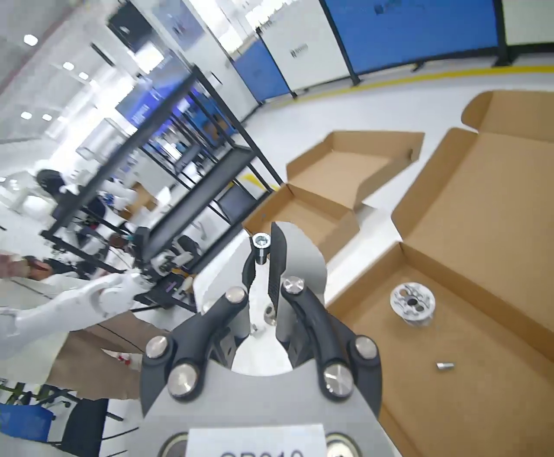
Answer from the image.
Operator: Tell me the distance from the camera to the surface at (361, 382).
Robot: 6.0 centimeters
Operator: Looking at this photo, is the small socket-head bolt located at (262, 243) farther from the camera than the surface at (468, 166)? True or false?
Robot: false
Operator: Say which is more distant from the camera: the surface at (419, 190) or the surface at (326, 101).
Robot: the surface at (326, 101)
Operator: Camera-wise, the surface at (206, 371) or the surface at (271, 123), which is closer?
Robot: the surface at (206, 371)
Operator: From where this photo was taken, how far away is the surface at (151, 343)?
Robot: 6.9 centimeters
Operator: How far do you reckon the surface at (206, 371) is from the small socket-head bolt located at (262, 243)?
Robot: 7.3 centimeters
